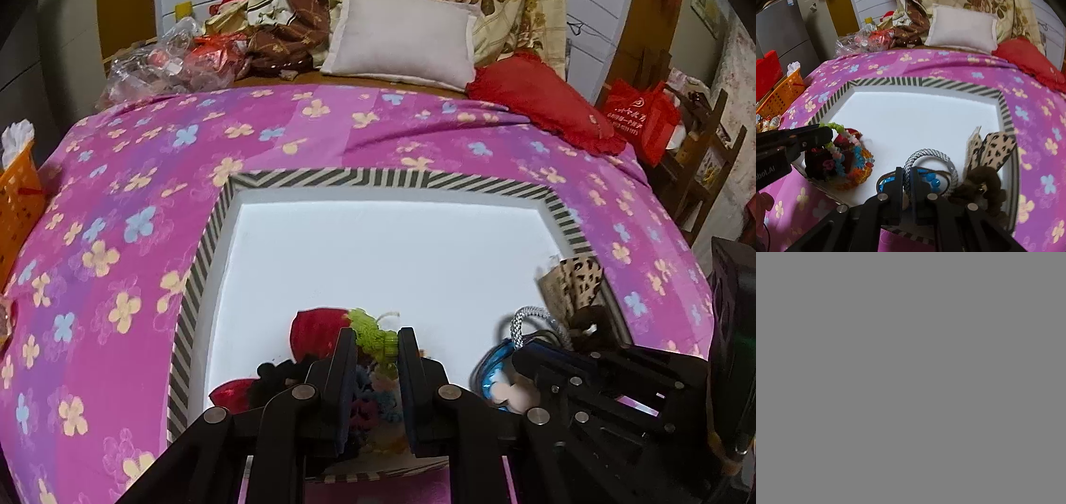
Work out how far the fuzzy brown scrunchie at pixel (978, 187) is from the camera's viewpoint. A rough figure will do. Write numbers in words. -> Ninety-nine millimetres
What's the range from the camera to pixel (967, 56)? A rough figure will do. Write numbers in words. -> Three hundred thirty-eight millimetres
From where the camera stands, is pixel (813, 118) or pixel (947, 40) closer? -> Pixel (813, 118)
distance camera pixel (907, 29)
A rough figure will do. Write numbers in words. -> Six hundred twenty-two millimetres
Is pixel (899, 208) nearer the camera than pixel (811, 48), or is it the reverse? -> Pixel (899, 208)
